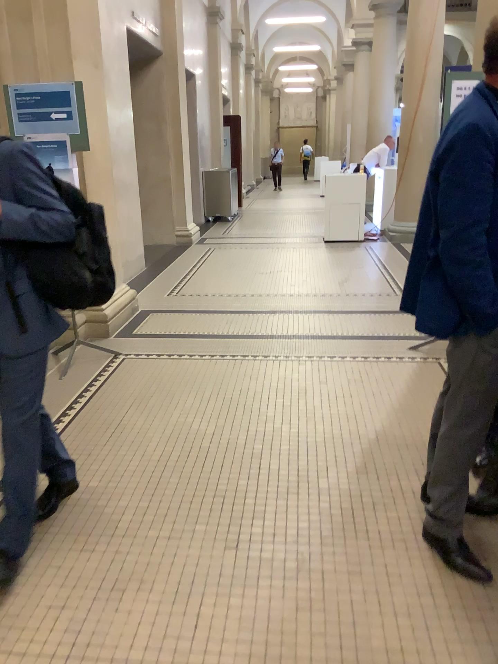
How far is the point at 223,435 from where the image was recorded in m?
2.84

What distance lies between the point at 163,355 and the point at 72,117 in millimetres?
1704

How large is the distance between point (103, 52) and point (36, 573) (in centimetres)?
386

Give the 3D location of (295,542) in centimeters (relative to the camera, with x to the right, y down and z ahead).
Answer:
(18, 81, 206)

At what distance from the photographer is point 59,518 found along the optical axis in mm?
2219

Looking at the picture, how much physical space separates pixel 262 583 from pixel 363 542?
1.43 ft

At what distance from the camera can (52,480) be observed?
2180 mm

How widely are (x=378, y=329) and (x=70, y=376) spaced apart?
7.68 ft

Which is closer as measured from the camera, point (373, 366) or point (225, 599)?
point (225, 599)

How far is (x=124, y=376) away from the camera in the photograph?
3.64 meters

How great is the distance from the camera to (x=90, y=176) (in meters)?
4.30

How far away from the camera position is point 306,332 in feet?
14.3

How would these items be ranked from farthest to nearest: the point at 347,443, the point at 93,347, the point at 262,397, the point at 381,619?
the point at 93,347 > the point at 262,397 > the point at 347,443 > the point at 381,619

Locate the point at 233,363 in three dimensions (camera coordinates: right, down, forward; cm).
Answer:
(-10, 27, 384)

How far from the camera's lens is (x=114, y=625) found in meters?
1.71

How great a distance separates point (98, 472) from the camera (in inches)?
100

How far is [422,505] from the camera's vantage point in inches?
79.6

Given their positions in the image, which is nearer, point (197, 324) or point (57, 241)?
point (57, 241)

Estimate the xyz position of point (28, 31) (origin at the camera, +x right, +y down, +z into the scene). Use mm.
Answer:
(-1464, -1959, 3678)

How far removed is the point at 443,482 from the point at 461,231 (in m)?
0.90

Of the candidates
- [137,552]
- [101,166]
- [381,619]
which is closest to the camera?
[381,619]

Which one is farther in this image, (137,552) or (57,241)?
(137,552)

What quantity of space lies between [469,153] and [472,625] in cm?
141
